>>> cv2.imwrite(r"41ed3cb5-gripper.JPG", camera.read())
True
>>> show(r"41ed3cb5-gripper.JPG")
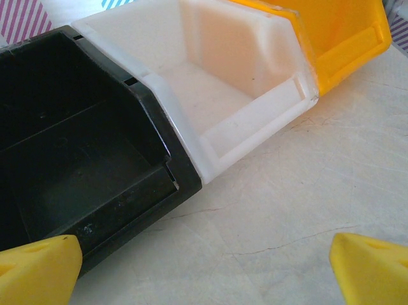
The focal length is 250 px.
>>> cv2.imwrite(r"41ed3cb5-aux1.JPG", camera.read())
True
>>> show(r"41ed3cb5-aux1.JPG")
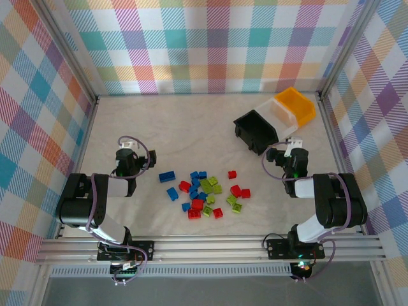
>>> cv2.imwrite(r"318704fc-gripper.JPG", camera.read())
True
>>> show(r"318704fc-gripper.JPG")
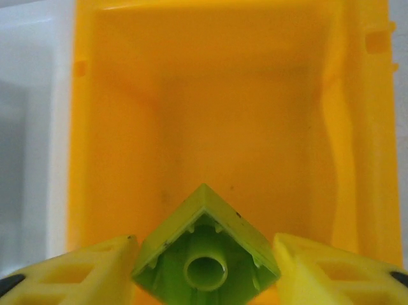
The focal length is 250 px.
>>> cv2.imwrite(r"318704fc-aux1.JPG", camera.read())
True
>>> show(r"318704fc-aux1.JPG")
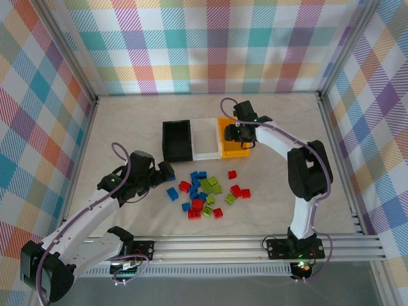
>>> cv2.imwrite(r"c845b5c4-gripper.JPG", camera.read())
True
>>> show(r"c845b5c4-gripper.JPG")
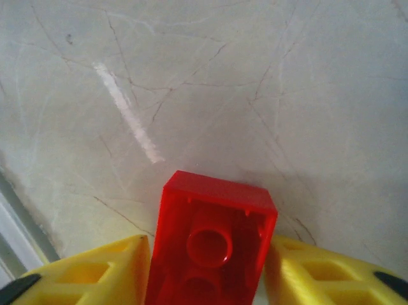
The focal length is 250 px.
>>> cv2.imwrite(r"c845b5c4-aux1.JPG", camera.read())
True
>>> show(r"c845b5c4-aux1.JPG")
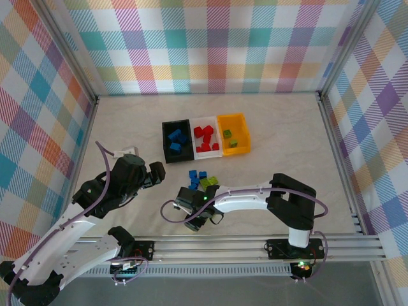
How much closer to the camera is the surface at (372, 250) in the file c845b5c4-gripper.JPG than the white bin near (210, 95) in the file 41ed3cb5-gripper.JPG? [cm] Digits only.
17.2

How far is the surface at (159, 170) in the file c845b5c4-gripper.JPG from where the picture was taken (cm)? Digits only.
9.2

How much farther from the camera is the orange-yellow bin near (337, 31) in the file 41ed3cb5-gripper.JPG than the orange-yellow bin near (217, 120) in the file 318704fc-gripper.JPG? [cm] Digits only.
10.2

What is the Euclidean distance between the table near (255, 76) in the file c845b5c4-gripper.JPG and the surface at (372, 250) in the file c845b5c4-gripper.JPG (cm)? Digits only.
7.5

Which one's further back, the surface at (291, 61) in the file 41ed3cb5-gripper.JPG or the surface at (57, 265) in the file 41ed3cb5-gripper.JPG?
surface at (291, 61) in the file 41ed3cb5-gripper.JPG

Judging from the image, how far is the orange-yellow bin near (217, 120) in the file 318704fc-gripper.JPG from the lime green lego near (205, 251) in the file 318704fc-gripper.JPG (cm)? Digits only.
10.4

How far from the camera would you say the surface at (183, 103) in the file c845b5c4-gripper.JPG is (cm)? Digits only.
8.6

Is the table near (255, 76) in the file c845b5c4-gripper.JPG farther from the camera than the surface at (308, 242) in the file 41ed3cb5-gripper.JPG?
nope

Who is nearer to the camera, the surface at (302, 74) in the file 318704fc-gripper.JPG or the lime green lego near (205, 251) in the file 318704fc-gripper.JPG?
lime green lego near (205, 251) in the file 318704fc-gripper.JPG

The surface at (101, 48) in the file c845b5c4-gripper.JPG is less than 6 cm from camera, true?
nope

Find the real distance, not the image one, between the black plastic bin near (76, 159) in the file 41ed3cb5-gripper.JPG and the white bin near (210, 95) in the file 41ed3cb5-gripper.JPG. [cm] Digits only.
14.2

